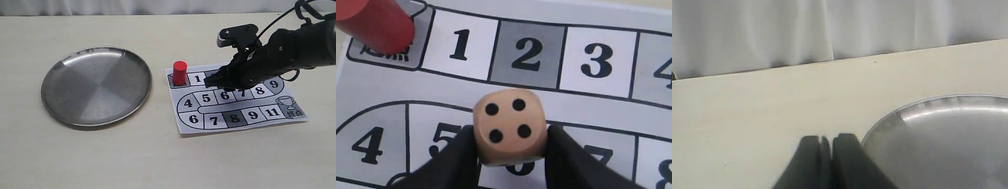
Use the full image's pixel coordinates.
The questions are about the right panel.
I'm aiming for the plate at (x=989, y=170): left or right from here?
Right
How far to go forward till I'm level with the plate at (x=989, y=170)?
26.2 cm
